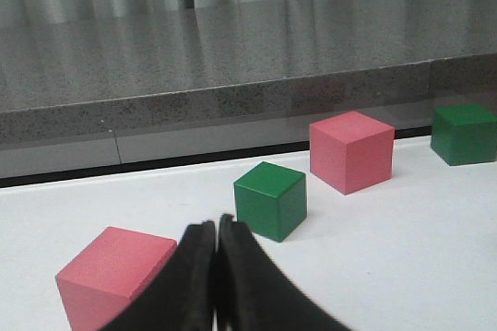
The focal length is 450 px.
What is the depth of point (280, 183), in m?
0.402
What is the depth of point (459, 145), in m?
0.478
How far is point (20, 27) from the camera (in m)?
1.109
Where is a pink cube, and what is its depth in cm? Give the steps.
Pixel: (350, 144)
Edges: (310, 153), (392, 153)
Size in pixels = 392 - 310 = 82 px
Actual size ≈ 8.2 cm
Distance from the camera = focal length · actual size / size in pixels = 450 · 8.2 / 82 = 45.0 cm
